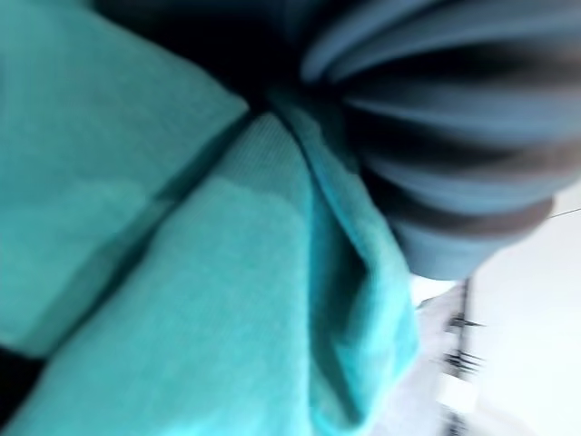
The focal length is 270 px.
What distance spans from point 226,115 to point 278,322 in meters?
0.051

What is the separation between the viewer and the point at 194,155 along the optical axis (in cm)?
6.6

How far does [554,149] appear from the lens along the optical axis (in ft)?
0.215

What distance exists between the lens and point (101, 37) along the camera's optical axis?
60 millimetres

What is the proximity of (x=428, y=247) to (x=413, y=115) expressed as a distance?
1.59 inches

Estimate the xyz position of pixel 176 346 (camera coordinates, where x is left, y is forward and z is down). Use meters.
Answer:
(0.024, 0.055, 0.024)

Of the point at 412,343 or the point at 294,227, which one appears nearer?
the point at 294,227

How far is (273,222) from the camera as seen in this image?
0.065 m

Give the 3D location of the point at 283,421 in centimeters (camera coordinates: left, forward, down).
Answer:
(0.3, 6.3, 4.5)

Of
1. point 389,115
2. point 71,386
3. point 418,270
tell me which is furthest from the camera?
point 418,270

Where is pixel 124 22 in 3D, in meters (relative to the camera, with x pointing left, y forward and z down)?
(0.046, 0.072, -0.054)

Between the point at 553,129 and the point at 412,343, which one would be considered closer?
the point at 553,129

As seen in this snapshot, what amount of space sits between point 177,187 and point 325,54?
0.151 feet

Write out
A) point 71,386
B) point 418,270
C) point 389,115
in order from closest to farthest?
point 71,386 < point 389,115 < point 418,270

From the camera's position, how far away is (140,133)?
0.205 ft

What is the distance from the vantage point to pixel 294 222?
2.63 inches

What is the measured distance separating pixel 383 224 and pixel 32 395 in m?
0.082

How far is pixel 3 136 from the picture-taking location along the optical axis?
5.2 centimetres

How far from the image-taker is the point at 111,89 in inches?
2.40

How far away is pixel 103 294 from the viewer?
0.057m

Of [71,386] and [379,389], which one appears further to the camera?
[379,389]

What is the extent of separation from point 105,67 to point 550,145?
103 millimetres
